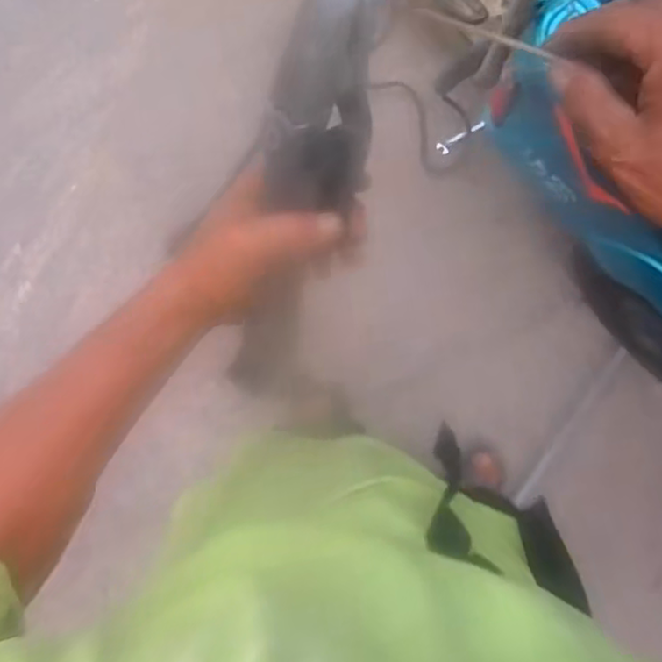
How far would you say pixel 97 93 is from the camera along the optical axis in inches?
61.67

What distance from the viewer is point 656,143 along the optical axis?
26.2 centimetres

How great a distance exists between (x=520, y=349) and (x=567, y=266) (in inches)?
8.75

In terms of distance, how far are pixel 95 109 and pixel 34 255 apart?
349mm

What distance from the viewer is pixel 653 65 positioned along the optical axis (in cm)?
26.0

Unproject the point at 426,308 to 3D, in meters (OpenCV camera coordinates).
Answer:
(0.235, -0.063, 1.655)

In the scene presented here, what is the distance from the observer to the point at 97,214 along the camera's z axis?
61.58 inches

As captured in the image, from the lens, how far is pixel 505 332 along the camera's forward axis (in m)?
1.544

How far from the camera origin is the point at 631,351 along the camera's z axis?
1410 millimetres

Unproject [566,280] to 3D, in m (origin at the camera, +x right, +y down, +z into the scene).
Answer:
(0.506, -0.112, 1.429)

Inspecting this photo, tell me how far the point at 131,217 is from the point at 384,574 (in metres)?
1.320

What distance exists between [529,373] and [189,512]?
42.52 inches

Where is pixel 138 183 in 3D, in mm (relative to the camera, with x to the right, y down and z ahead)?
(-422, -336, 1548)

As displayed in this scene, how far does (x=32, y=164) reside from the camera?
1.565 metres

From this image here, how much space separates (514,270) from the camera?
148.7cm

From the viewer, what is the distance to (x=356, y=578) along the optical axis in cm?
36.3
